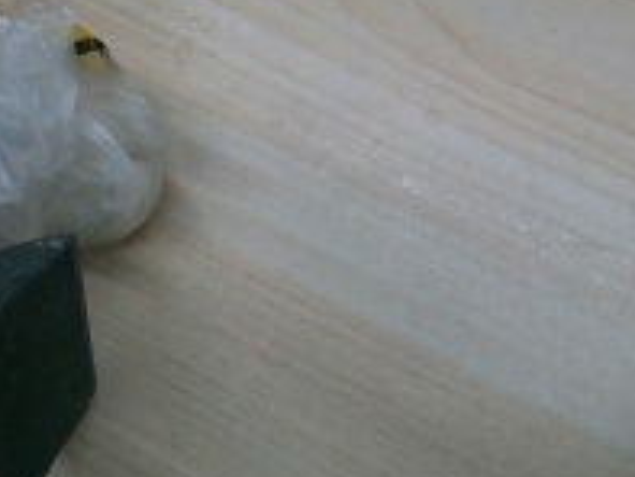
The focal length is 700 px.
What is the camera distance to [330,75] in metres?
0.121

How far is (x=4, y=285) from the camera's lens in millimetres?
70

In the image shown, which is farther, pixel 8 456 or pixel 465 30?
pixel 465 30

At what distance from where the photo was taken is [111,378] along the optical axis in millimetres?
101

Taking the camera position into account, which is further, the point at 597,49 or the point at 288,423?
the point at 597,49

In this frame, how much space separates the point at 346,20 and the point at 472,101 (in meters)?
0.028

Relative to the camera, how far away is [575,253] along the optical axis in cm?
10.5

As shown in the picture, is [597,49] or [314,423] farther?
[597,49]

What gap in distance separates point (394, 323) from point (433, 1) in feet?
0.204

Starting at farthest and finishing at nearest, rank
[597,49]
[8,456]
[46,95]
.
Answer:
[597,49], [46,95], [8,456]

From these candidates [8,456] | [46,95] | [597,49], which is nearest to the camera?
[8,456]

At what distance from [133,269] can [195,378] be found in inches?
0.78

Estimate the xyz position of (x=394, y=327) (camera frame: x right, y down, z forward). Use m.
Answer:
(0.011, 0.013, 0.102)

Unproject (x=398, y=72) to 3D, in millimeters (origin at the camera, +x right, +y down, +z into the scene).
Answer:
(14, -29, 120)

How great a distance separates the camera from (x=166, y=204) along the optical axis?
11.2 cm

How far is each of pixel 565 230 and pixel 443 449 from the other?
3.8cm

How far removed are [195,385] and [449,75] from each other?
0.216 feet

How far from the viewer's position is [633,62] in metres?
0.118

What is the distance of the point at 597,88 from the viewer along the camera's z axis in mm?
117

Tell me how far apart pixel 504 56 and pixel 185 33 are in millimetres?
57

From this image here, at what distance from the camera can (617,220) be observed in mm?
106

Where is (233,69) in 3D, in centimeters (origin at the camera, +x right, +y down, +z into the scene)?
(-1.4, -3.0, 12.3)

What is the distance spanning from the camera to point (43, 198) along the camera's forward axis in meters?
0.093
